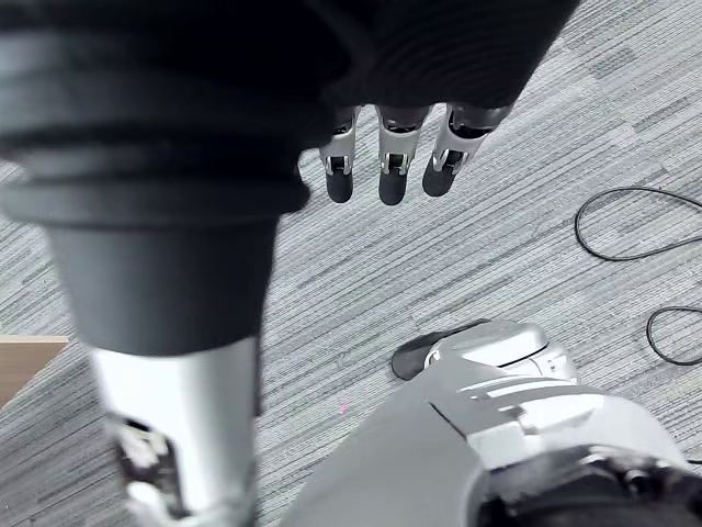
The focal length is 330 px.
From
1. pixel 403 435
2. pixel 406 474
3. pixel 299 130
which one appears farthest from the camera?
pixel 403 435

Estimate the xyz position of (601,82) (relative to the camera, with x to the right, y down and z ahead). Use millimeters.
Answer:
(437, -325, 548)

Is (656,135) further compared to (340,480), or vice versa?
(656,135)

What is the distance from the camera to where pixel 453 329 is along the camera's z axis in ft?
1.89

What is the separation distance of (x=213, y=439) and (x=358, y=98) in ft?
0.27

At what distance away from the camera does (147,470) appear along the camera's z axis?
0.07 meters

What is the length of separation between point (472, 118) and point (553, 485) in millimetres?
112

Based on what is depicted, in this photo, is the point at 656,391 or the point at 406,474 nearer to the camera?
the point at 406,474

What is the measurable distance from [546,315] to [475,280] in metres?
0.13

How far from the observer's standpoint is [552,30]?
6.2cm

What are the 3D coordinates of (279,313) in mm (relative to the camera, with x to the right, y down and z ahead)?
(-126, 75, 666)

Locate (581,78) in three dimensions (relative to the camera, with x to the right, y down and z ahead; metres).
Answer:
(0.408, -0.336, 0.555)

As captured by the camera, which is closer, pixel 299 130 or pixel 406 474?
pixel 299 130

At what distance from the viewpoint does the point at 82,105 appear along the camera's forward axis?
0.148ft

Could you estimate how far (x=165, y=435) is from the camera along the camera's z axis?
0.07 m

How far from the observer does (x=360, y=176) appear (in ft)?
2.10

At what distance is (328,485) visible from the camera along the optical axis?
0.13 meters

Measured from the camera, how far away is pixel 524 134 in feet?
1.84

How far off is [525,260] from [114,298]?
60.9 centimetres

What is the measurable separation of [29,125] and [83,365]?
94.1cm

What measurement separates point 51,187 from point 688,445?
31.20 inches

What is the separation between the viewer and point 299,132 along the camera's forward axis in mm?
51

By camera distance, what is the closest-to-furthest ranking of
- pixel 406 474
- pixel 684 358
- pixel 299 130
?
pixel 299 130
pixel 406 474
pixel 684 358
